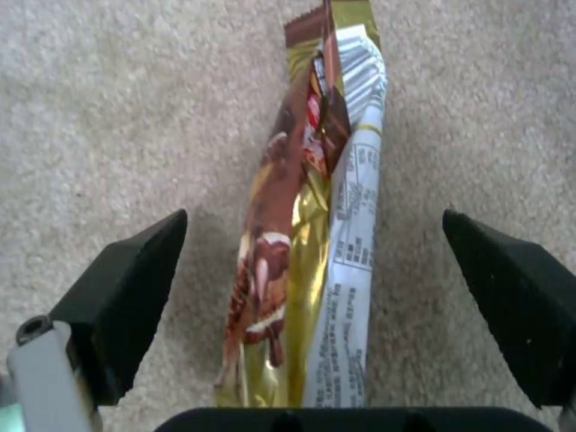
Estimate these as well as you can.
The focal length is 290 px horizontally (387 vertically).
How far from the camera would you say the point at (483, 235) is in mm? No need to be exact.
around 98 mm
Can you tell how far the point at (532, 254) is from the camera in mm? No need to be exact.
around 87 mm
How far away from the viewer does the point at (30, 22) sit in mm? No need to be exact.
around 152 mm
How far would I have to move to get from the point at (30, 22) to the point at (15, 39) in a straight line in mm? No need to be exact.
around 10 mm
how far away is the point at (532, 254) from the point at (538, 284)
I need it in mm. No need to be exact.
around 13 mm
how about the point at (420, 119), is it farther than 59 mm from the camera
yes
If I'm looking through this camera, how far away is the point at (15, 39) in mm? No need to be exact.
around 150 mm
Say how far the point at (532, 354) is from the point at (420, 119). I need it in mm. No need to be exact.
around 91 mm
